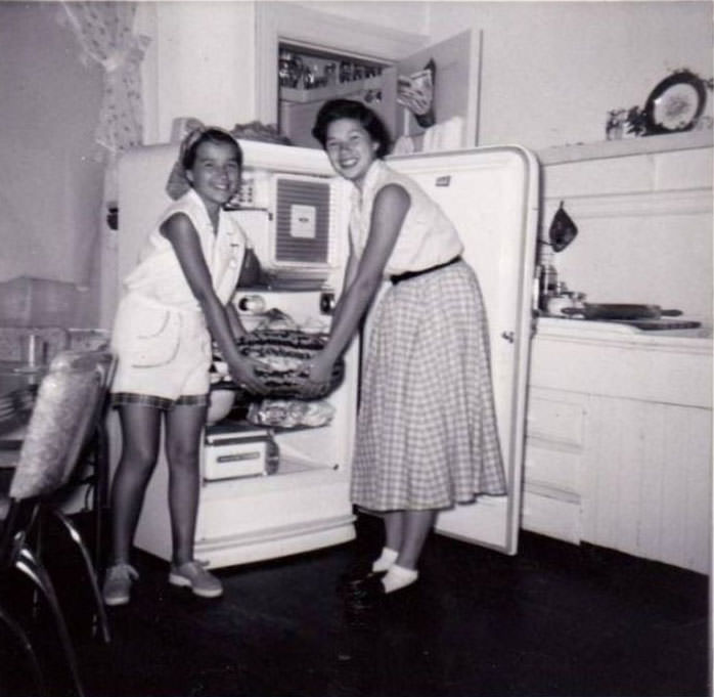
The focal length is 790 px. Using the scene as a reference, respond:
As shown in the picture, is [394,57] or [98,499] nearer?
[98,499]

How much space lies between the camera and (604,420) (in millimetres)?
2738

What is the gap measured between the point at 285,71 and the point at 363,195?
2.86m

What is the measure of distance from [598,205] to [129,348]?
2050 mm

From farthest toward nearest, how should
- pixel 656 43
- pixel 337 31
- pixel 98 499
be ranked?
pixel 337 31
pixel 656 43
pixel 98 499

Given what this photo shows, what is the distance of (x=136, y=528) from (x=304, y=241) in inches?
44.8

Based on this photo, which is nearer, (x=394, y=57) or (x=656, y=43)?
(x=656, y=43)

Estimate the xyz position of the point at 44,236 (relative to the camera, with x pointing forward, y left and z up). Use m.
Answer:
(2.80, 1.11, 0.40)

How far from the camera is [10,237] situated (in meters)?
2.72

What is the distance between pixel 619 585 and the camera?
8.20ft

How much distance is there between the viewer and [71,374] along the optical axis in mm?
1551

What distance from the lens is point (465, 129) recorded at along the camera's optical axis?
3631mm

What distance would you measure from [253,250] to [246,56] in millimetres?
1133

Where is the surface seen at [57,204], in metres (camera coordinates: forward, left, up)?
(2.82, 1.07, 0.52)

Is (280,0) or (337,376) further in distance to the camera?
(280,0)

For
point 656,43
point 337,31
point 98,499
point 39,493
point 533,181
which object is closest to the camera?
point 39,493

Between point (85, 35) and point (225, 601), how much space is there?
2.03m

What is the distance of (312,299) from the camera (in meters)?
2.92

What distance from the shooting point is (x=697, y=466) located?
2523 millimetres

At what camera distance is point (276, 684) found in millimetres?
1829

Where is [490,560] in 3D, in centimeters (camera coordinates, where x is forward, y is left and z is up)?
(270, -46, -73)

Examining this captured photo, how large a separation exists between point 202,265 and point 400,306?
0.58m

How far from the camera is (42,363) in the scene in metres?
2.45
